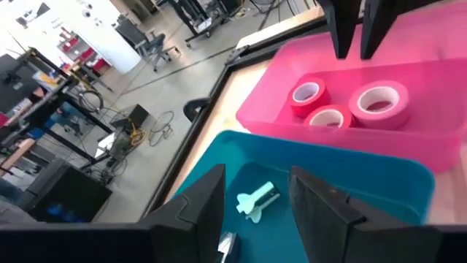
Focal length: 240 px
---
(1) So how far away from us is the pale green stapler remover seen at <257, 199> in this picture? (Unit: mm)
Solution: 286 millimetres.
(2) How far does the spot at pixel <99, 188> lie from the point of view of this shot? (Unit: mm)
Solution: 2471 millimetres.
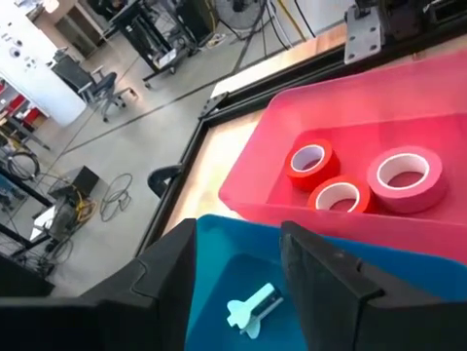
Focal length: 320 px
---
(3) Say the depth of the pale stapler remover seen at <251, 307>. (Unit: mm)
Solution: 290 millimetres.
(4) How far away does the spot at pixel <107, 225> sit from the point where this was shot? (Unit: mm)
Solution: 2601 millimetres.
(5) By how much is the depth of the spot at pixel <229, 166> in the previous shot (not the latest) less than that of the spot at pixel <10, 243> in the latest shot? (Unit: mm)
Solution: 2633 millimetres.
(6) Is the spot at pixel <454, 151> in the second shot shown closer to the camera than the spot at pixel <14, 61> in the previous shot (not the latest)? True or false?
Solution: True.
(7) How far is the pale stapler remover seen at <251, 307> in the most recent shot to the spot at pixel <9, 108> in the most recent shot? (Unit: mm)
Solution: 5579 millimetres.
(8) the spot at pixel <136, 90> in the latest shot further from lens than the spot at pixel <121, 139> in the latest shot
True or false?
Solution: True.
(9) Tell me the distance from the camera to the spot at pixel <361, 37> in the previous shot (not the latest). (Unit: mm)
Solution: 222 millimetres.
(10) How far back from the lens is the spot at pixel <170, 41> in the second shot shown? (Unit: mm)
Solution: 4533 millimetres.
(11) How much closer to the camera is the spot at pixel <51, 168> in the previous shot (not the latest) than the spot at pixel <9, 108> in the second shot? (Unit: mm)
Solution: 2150 millimetres.
